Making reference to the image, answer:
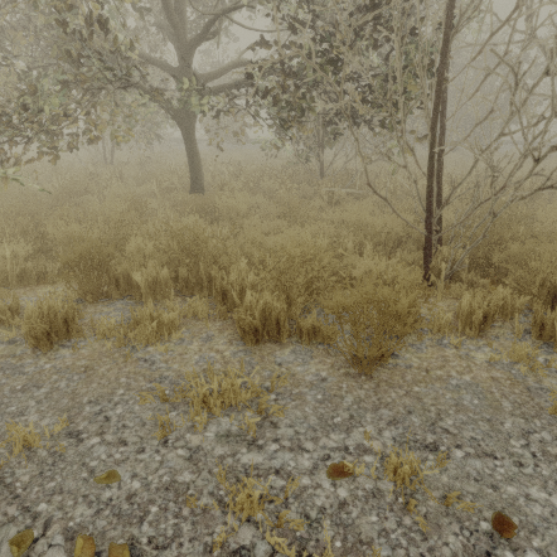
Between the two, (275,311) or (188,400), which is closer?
(188,400)

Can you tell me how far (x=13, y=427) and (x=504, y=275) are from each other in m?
5.13

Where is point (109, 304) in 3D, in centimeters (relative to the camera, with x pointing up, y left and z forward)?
(-26, 167, 391)

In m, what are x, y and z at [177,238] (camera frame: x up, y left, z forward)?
(0.45, 1.18, 4.66)

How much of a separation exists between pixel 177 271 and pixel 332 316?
6.25 feet

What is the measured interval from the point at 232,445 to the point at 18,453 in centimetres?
114

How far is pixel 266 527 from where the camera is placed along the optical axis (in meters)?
1.73

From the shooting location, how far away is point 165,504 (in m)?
1.82

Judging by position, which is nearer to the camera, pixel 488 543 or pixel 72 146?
pixel 488 543

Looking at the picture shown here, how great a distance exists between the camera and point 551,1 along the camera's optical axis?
3.63m

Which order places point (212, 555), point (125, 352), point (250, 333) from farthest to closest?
point (250, 333), point (125, 352), point (212, 555)

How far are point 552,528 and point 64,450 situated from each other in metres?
2.37

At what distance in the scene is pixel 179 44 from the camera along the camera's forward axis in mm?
7702

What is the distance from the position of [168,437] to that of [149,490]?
35cm

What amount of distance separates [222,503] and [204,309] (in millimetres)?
1973

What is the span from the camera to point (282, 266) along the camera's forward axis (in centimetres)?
353

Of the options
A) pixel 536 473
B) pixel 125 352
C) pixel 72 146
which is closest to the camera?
pixel 536 473

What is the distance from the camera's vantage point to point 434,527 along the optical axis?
1.76 meters

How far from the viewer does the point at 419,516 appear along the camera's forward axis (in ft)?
5.95

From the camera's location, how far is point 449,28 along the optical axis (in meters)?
4.45

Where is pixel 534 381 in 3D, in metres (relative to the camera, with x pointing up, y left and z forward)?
(-0.72, -1.78, 2.83)

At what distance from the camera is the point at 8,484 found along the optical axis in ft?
6.24
